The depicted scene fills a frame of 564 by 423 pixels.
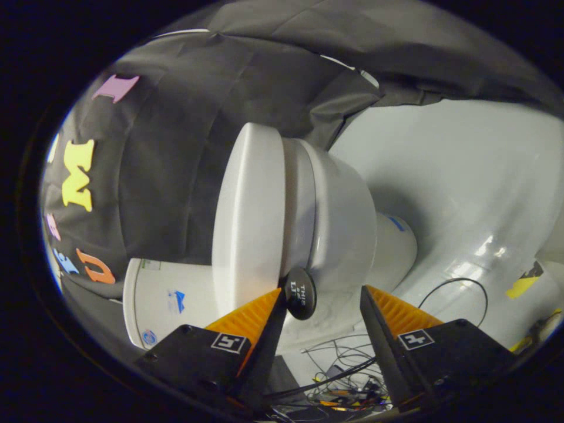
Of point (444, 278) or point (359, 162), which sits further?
point (359, 162)

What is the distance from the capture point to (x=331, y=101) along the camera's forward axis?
0.69 meters

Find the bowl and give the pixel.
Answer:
(345,223)

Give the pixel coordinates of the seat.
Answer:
(298, 200)

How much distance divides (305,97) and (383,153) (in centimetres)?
53.2

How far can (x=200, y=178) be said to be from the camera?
33.21 inches

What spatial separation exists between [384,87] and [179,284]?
0.99m

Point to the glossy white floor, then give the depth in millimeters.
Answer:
(472,194), 205 millimeters

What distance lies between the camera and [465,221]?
8.29 inches

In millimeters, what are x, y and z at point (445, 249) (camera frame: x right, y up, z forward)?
(286, -80, 239)

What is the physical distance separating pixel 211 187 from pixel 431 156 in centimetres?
89.8

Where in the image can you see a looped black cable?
(460,282)

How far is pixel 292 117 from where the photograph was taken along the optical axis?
0.79m

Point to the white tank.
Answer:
[166,299]

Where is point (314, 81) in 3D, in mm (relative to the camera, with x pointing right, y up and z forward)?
(99, 671, 644)

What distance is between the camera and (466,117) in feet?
0.67

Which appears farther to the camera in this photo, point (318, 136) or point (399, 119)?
point (318, 136)

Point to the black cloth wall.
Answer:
(178, 176)

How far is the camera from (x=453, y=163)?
0.25 metres

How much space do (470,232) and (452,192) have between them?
3.85 inches

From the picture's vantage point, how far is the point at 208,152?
2.584ft

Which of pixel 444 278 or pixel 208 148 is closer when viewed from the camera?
pixel 444 278

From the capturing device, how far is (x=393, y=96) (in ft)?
1.45
